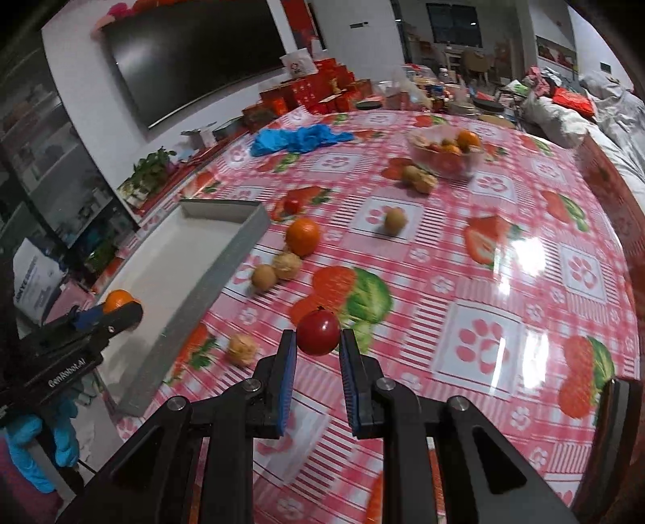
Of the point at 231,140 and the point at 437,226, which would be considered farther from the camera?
the point at 231,140

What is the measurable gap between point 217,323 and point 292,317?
0.272ft

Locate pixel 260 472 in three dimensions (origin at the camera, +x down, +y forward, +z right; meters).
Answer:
(0.145, 0.137, -0.041)

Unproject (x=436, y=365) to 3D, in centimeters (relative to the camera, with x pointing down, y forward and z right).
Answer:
(6.6, 15.9, 8.9)

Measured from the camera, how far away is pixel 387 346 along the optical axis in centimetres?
18.0

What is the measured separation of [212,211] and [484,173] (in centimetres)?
42.4

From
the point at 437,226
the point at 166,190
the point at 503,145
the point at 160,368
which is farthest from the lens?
the point at 166,190

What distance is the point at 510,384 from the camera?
0.129m

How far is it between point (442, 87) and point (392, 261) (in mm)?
1090

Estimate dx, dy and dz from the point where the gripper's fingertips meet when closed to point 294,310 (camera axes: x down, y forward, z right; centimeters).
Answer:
(-0.5, 9.4, -2.0)

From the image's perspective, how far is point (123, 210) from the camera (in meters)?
1.158

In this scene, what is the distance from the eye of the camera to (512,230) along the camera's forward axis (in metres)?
0.212

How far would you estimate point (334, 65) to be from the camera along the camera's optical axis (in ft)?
6.113

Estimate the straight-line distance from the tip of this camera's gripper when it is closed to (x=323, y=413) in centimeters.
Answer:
7.0

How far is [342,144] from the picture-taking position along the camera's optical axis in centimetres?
43.7

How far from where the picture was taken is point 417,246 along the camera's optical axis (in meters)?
0.234

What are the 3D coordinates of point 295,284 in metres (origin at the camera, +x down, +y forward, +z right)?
(0.008, 0.243, -0.020)

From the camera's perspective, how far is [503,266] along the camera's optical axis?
19.1 cm

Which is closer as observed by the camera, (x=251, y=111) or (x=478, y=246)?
(x=478, y=246)

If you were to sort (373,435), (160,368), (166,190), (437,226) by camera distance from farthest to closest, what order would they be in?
(166,190) > (437,226) > (160,368) > (373,435)

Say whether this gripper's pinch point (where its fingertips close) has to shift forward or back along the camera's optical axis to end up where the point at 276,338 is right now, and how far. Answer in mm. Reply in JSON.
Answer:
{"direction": "forward", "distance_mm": 80}

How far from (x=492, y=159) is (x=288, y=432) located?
0.471 metres

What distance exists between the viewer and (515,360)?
0.451 feet

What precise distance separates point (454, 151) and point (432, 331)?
255 millimetres

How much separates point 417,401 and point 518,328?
16.4 cm

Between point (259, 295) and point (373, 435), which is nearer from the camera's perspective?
point (373, 435)

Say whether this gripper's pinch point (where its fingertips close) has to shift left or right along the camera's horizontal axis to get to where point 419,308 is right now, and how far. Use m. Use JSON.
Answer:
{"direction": "right", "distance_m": 0.085}
